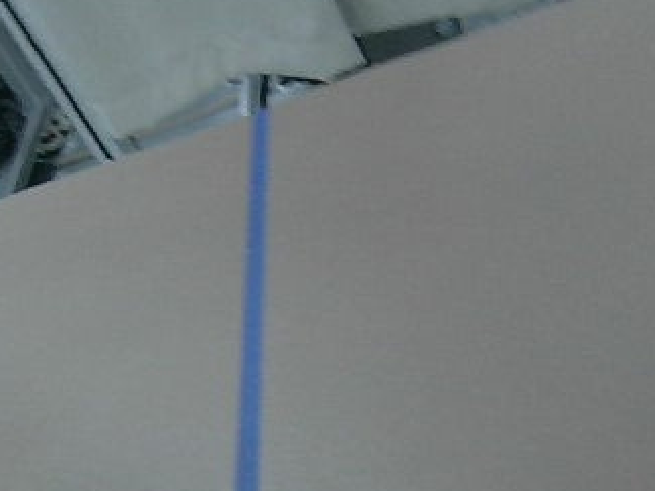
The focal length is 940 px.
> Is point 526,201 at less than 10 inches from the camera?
nope
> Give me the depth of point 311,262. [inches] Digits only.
16.9
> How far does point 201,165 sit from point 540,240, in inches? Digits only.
8.1
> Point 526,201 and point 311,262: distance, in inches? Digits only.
3.9
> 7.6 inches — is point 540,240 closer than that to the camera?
nope
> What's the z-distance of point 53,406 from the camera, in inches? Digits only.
16.6
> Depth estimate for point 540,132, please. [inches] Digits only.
17.1
